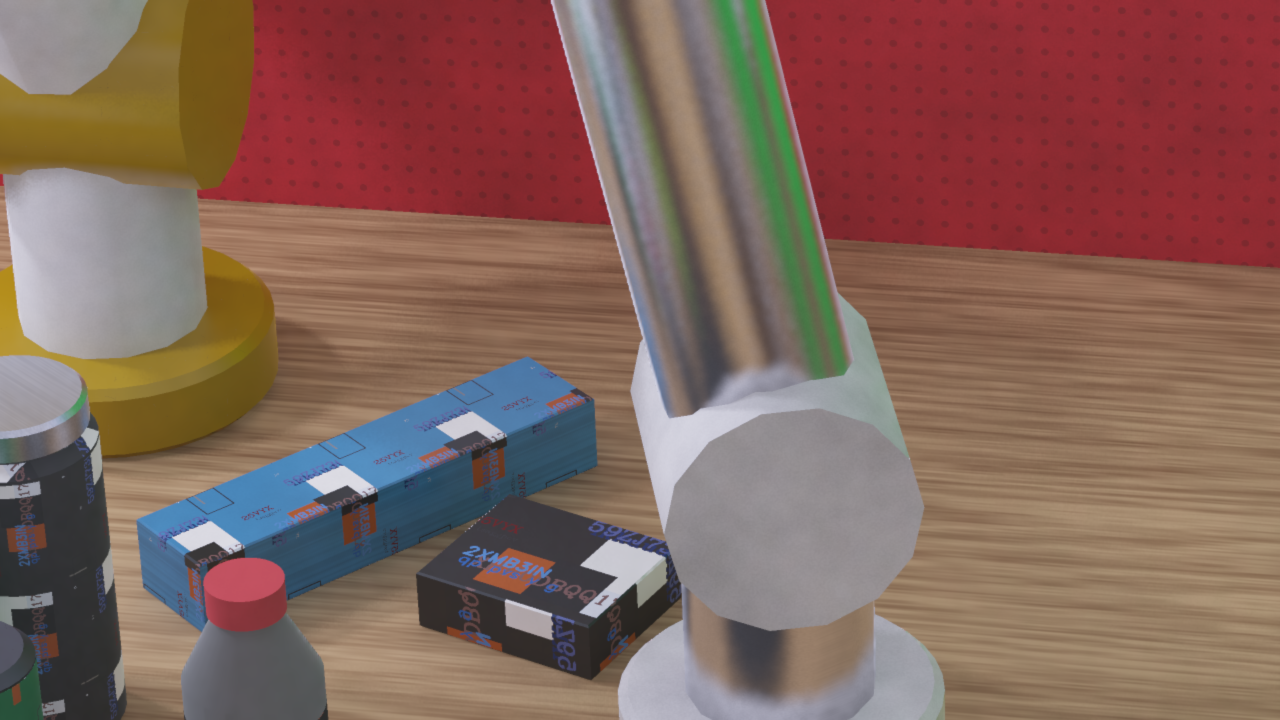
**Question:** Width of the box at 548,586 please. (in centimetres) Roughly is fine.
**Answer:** 9 centimeters.

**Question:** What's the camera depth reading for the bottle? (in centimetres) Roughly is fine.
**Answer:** 193 centimeters.

